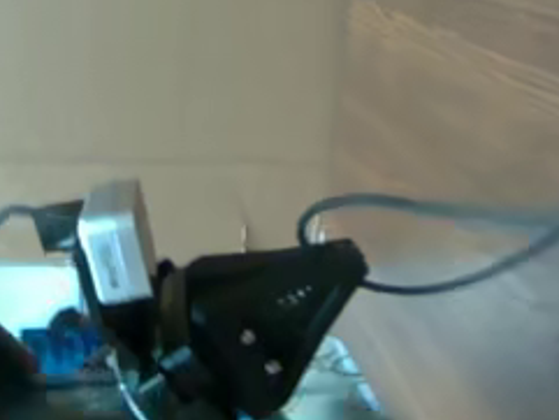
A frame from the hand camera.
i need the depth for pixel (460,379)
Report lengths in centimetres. 68.8
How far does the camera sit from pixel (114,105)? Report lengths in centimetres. 88.9
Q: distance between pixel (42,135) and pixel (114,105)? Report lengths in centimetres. 9.2
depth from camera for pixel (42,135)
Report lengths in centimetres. 87.6
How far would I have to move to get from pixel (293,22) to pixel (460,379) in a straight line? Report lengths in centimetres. 46.3
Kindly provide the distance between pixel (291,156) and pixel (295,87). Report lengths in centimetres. 9.2
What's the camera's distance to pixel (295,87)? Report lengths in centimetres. 94.5
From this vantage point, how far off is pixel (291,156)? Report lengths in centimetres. 97.9
